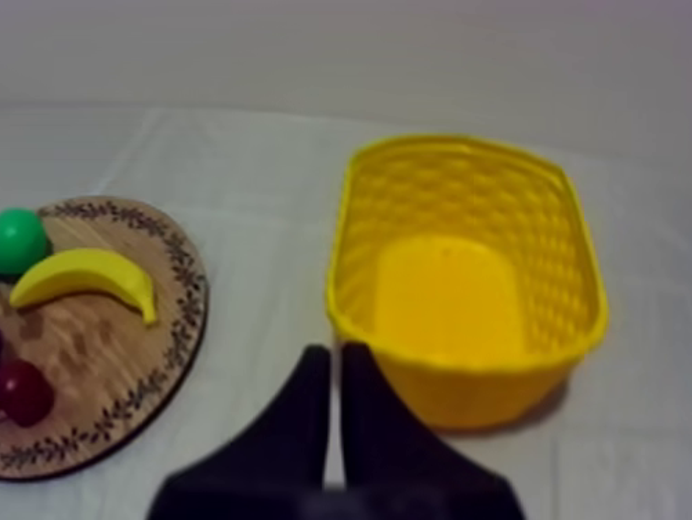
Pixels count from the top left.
Please give distance of the surface at x=569, y=82 from the yellow basket at x=471, y=374. 42.8 cm
Is the surface at x=402, y=363 in front of the surface at x=474, y=154, as seen from the camera? yes
Tell me how far into the scene the yellow basket at x=471, y=374 sits, measured from the camera. 28.3 cm
Using depth, how far is the surface at x=402, y=363 from the surface at x=474, y=154? 21.8 cm
Looking at this photo, what's the depth of the surface at x=537, y=256? 43.2 cm
Let me know whether the surface at x=25, y=163 is farther from the camera than 24 cm. yes
please estimate depth for the surface at x=569, y=82 55.9 cm
